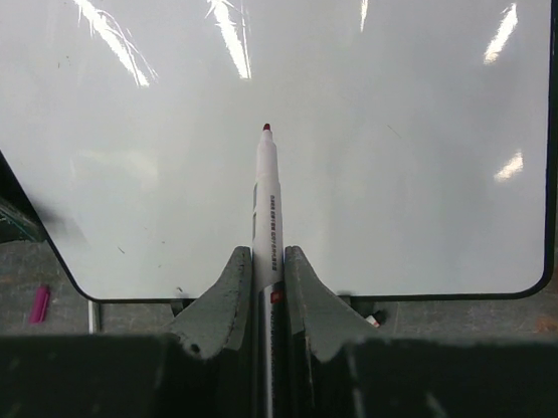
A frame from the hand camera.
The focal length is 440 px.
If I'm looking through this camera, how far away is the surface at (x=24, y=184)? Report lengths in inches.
15.3 inches.
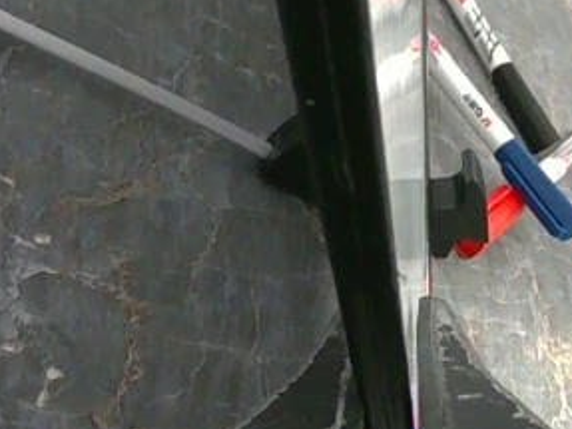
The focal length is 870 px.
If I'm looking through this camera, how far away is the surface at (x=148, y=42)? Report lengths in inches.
9.9 inches.
